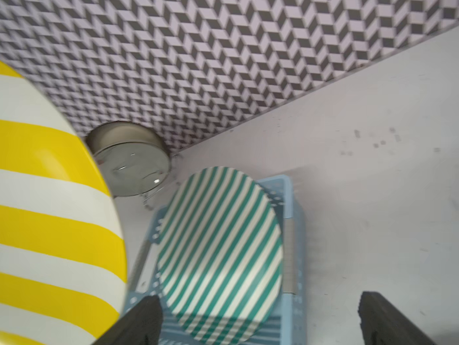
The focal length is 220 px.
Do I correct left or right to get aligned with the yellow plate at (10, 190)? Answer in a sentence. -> The side of the gripper that the yellow plate at (10, 190) is on is the left.
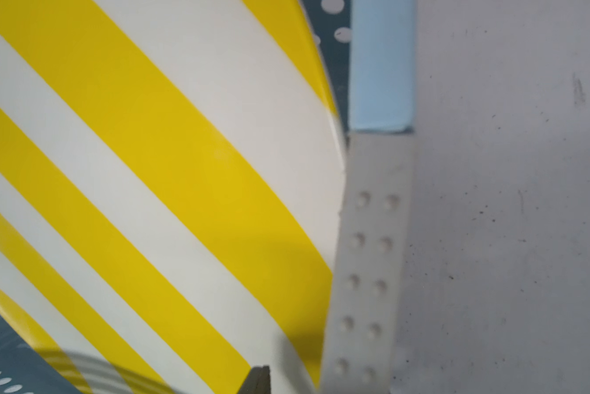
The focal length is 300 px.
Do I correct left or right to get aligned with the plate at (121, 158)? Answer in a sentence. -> The side of the gripper that the plate at (121, 158) is on is the left.
